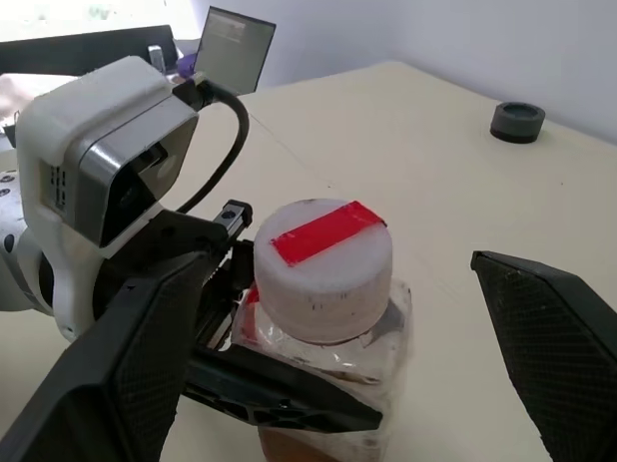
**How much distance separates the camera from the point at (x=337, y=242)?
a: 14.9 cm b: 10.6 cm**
b

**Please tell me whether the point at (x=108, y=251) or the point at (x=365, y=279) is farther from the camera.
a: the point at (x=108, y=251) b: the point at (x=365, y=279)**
a

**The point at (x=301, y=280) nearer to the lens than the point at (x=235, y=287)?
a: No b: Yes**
b

